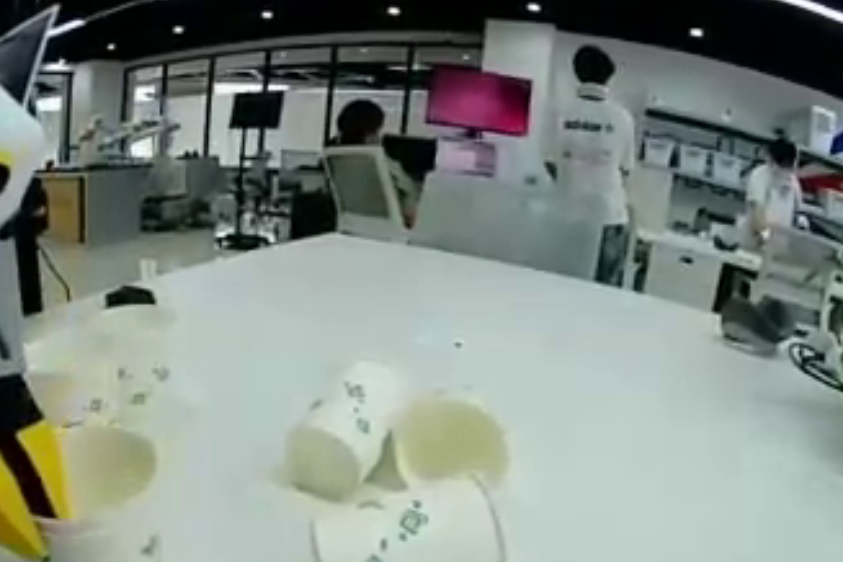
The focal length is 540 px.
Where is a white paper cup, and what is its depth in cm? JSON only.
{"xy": [449, 439], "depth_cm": 34.4}
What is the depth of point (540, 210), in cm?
117.0
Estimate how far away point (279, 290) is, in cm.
82.0
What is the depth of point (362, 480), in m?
0.34
